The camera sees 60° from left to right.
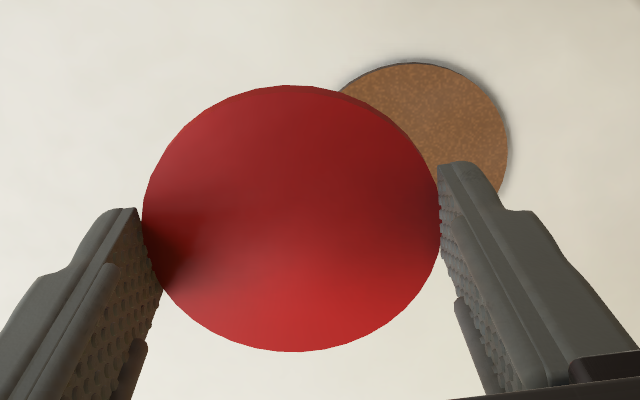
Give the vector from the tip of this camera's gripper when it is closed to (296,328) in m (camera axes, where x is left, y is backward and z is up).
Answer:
(-0.001, -0.008, -0.029)

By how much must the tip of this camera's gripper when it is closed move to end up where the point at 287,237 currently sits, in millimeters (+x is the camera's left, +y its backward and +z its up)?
(1, 10, -1)

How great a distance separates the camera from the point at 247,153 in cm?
13.6

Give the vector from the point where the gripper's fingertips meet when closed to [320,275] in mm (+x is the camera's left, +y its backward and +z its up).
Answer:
(-7, 4, -12)

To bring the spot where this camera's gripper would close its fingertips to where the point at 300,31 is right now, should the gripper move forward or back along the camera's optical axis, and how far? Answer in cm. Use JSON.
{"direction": "forward", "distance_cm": 14.5}

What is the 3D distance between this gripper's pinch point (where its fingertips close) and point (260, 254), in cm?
1.3

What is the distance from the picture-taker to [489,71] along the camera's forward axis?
311 millimetres

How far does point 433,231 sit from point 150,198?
0.075m

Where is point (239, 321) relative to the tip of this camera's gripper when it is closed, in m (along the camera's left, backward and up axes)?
(0.016, -0.007, -0.027)

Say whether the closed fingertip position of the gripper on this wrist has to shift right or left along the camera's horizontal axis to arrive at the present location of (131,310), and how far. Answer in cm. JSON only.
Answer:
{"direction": "left", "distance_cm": 3.8}

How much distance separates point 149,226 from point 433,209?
7.5 centimetres

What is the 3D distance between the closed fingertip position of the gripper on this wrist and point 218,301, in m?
0.029

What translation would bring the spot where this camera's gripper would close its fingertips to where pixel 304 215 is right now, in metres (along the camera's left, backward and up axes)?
(-0.003, 0.013, 0.004)

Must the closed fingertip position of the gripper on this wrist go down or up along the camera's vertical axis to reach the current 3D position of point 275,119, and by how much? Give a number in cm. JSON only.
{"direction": "up", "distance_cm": 2.7}

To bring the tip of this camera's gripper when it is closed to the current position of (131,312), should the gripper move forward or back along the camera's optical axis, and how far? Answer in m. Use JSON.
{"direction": "back", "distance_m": 0.018}

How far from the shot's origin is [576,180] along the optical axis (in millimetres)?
343

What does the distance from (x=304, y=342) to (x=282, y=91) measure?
76mm

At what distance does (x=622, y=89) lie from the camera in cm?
31.9

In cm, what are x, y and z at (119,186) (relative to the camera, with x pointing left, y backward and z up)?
(11.9, -33.2, 0.8)

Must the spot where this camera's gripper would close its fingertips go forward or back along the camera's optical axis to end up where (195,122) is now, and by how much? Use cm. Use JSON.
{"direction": "back", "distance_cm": 1.9}
